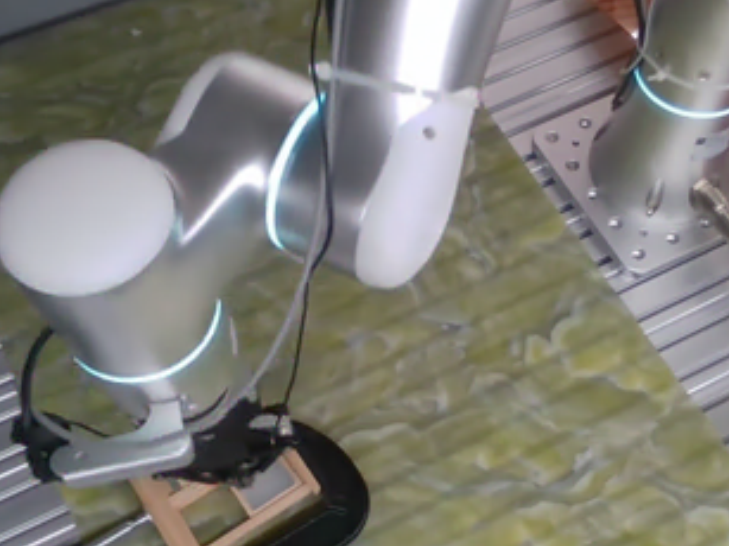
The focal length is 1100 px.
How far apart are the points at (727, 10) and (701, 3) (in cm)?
2.5
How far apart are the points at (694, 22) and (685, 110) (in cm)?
10.8
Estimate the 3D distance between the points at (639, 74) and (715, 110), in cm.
8.4
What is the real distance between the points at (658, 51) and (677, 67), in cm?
2.5
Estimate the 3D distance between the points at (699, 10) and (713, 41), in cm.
3.4
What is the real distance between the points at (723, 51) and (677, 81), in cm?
6.0
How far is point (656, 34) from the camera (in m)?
1.040
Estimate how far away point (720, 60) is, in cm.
101.6
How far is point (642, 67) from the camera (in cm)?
108.9
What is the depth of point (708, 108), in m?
1.074
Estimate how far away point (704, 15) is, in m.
0.979
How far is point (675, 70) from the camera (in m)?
1.045
